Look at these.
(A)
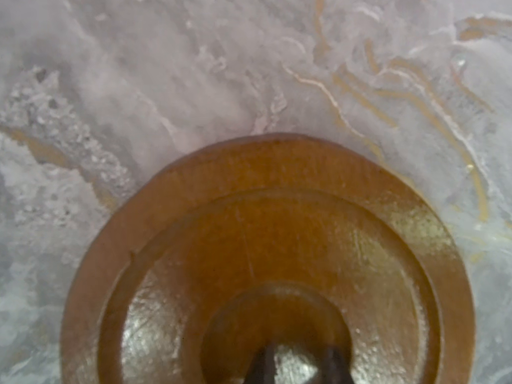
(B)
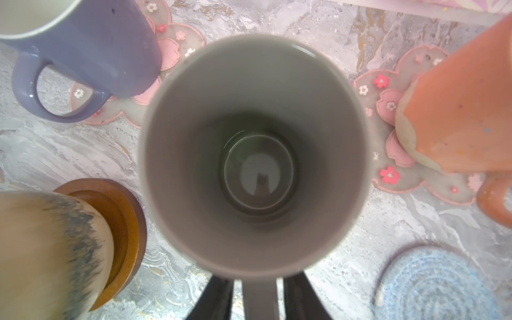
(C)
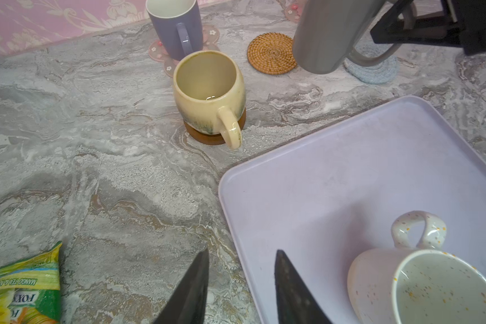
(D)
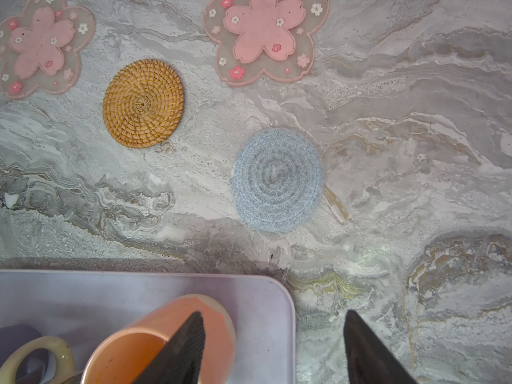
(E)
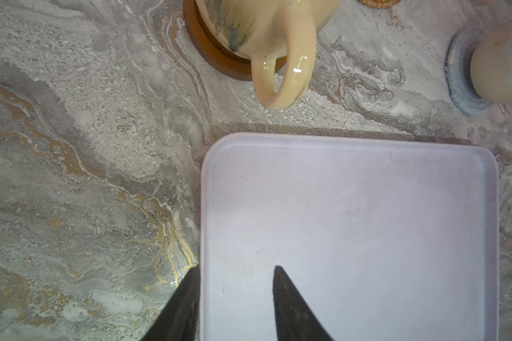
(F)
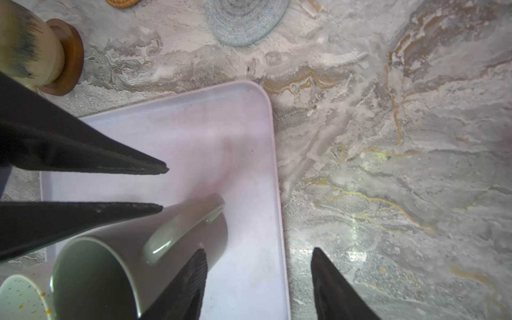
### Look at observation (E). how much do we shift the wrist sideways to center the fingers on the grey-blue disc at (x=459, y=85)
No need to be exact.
0.28 m right.

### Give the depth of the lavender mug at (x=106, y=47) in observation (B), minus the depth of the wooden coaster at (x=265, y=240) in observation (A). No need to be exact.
0.04 m.

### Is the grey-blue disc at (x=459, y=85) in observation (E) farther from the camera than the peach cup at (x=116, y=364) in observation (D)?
Yes.

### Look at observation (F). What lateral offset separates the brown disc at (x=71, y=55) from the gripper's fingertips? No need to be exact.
0.28 m left.

